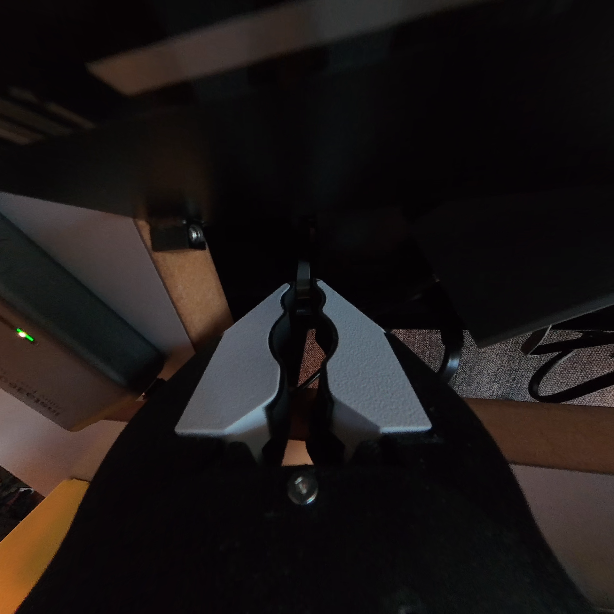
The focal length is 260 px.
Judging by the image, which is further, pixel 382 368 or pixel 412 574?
pixel 382 368

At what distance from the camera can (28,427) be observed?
179 mm

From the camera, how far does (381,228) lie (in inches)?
5.91

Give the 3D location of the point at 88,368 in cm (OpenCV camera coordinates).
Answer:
(-7.3, 2.1, 8.6)

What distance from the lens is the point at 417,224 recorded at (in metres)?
0.129

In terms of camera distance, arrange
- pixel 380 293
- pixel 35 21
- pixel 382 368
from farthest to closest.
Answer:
1. pixel 380 293
2. pixel 382 368
3. pixel 35 21

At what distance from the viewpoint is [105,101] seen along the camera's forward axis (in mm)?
36

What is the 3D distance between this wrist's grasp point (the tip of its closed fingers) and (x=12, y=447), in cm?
27.4

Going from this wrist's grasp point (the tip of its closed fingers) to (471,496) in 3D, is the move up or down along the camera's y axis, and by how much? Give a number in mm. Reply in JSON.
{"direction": "down", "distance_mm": 51}

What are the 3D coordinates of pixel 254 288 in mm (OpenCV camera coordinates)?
(-32, -11, 158)

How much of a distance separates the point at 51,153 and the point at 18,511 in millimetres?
3860

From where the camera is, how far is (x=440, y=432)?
6.4cm

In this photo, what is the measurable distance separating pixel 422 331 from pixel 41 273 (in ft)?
0.658

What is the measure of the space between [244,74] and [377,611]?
0.075m

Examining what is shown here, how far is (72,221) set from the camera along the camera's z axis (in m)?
0.080

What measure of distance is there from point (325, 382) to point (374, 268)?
4.25 inches

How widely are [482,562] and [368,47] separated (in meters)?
0.074

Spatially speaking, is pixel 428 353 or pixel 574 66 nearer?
pixel 574 66

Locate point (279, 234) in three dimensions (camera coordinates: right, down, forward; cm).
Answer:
(-1.7, -4.4, 15.8)

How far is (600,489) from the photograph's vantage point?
0.326 ft

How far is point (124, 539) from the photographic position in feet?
0.143

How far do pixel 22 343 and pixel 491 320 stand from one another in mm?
172

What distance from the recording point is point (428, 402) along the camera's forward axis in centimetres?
7.1

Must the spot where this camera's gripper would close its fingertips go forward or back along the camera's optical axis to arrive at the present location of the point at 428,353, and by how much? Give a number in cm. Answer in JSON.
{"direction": "forward", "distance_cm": 4.4}

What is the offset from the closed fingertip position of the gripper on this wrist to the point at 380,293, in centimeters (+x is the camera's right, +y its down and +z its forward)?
(5.0, 0.4, 1.5)

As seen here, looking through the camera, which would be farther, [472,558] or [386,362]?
[386,362]

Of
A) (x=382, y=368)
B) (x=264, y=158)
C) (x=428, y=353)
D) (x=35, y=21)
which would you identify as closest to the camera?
(x=35, y=21)
